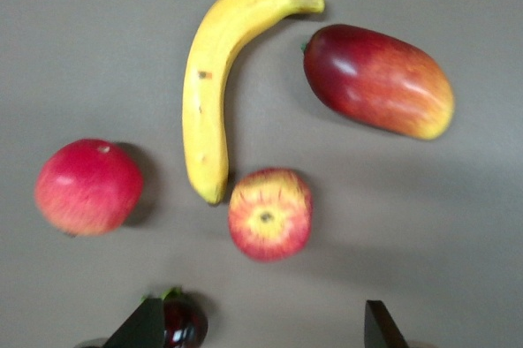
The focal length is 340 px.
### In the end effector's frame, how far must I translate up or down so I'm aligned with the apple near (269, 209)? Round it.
Up: 4 centimetres

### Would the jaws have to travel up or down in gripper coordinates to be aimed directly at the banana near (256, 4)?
Up

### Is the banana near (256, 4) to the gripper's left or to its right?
Left

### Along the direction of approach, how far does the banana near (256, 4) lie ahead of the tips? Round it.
Approx. 11 centimetres

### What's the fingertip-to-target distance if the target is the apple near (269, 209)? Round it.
Approx. 10 centimetres

